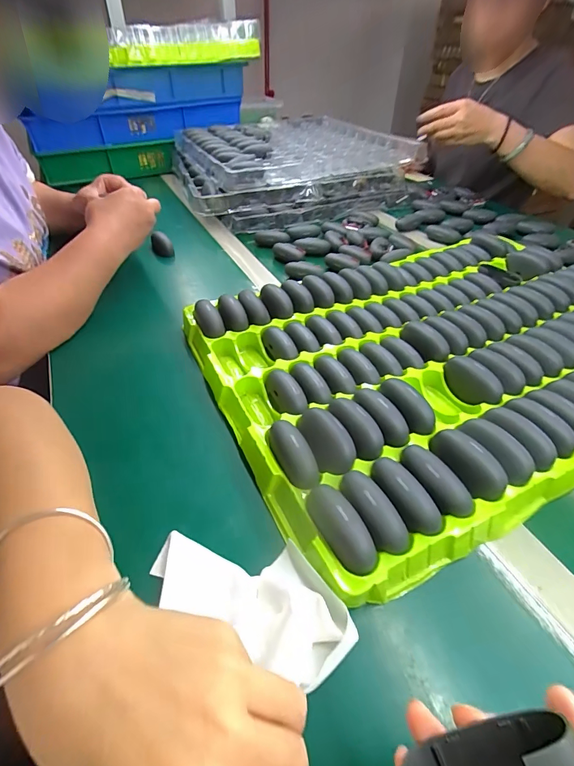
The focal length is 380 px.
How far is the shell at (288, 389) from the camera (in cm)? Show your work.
Endpoints: (272, 370), (296, 415)
Actual size ≈ 5.2 cm
Apparent size = √((296 - 272)² + (415 - 370)²) = 51 px
Depth = focal length · actual size / apparent size = 380 · 5.2 / 51 = 38.7 cm
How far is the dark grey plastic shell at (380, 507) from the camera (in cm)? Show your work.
Endpoints: (350, 471), (402, 554)
Actual size ≈ 7.2 cm
Apparent size = √((402 - 350)² + (554 - 471)²) = 98 px
Depth = focal length · actual size / apparent size = 380 · 7.2 / 98 = 27.9 cm
